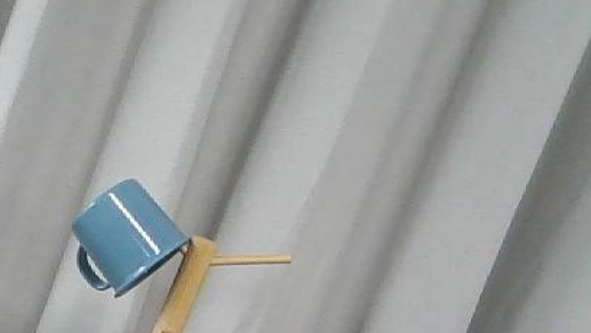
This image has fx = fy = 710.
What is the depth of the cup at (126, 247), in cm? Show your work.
Real span ~ 7.0 cm
Endpoints: (88, 204), (150, 273)
Span in pixels = sqrt((150 - 88)**2 + (273 - 204)**2) = 93 px
Distance = focal length * real span / span in pixels = 710 * 7.0 / 93 = 53.4 cm
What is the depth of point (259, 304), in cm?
70.5
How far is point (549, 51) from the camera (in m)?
0.652
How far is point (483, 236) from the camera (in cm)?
67.7
